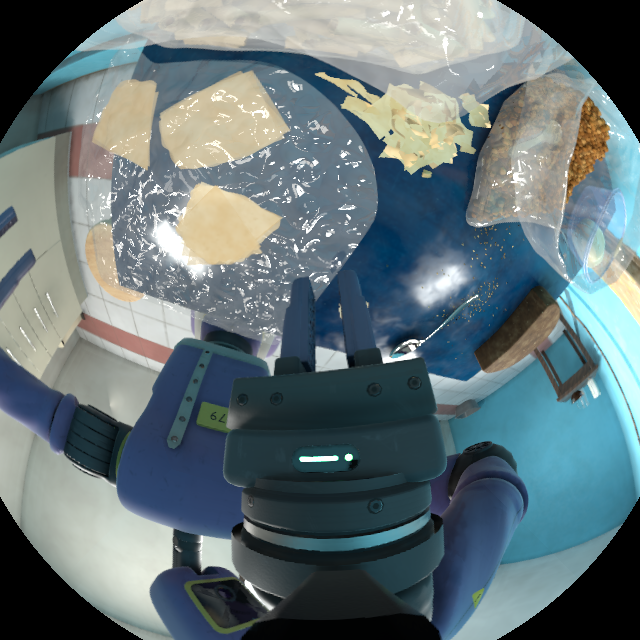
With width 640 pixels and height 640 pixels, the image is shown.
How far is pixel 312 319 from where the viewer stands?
110mm

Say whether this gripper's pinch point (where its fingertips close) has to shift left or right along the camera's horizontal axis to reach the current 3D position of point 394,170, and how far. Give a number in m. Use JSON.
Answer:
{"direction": "right", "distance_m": 0.052}

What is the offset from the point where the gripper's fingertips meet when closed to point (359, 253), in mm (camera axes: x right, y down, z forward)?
(31, -37, 55)

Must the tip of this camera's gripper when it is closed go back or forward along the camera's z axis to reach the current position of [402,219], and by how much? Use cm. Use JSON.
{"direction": "forward", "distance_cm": 3.2}

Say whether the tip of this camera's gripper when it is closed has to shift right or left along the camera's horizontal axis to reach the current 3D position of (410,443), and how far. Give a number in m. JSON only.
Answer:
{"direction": "right", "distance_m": 0.022}

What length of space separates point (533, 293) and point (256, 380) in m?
0.346

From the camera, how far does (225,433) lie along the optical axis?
245mm

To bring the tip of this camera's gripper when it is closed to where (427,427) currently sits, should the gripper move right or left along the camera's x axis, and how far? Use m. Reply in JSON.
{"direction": "right", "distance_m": 0.027}

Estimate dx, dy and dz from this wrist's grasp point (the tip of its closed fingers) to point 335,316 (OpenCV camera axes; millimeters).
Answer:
(13, 17, 108)

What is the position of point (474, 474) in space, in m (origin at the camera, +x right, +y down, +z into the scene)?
(0.123, 0.123, 0.114)

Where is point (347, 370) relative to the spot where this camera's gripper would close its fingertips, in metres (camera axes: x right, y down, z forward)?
(0.006, 0.038, -0.058)

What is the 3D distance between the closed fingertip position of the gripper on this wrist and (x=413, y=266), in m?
0.111

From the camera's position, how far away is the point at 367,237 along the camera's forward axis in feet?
0.568

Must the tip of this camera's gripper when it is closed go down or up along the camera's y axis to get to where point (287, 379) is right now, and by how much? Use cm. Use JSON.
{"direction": "down", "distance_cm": 4.1}

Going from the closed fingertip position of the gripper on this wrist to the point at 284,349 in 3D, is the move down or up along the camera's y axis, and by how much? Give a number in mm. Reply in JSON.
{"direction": "down", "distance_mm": 34}

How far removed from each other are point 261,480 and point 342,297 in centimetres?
8.5

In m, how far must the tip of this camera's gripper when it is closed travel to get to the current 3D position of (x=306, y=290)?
0.018

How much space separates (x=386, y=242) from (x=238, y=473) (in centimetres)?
18.7

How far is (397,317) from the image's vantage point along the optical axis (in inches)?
9.42

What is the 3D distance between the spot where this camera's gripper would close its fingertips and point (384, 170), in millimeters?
100
